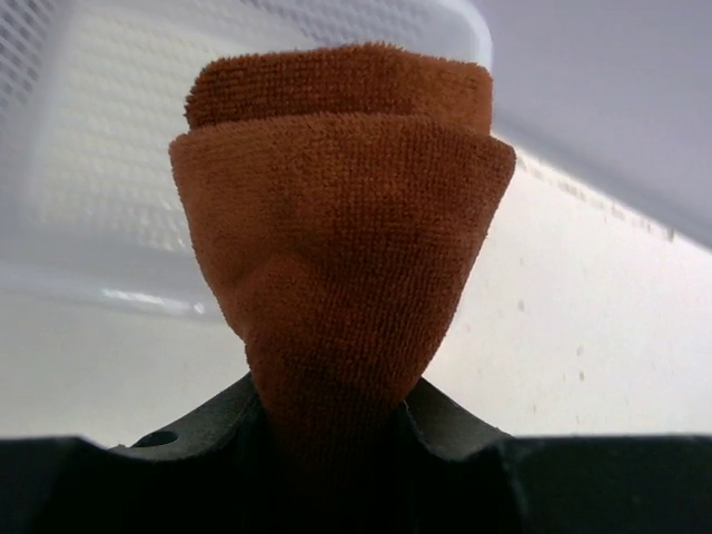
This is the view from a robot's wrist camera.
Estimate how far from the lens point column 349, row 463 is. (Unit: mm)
90 millimetres.
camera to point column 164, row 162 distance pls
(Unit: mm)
345 millimetres.
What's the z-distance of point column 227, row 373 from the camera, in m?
0.350 metres.
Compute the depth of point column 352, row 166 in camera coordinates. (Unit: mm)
78 millimetres.
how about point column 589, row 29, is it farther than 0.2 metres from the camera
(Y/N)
Y.
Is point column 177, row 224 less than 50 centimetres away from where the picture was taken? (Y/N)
Y.
